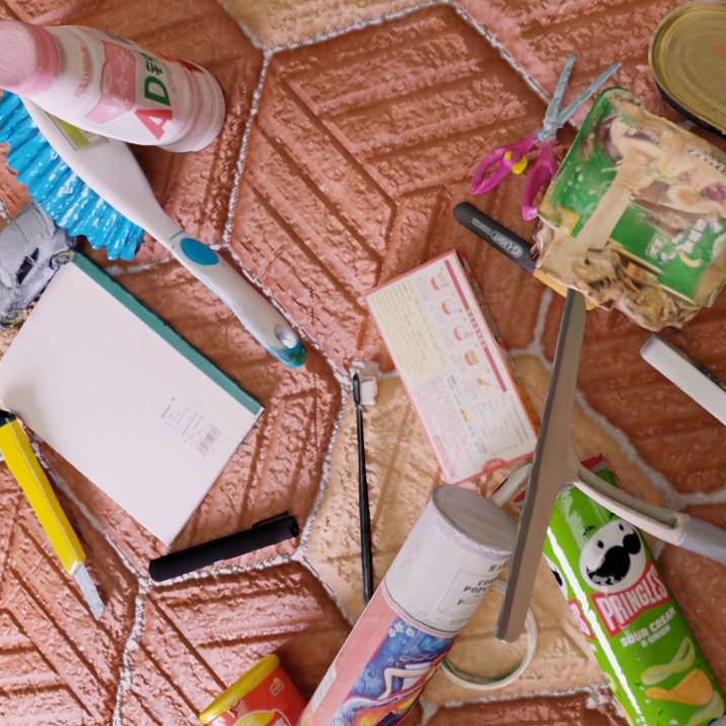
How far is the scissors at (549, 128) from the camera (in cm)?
61.3
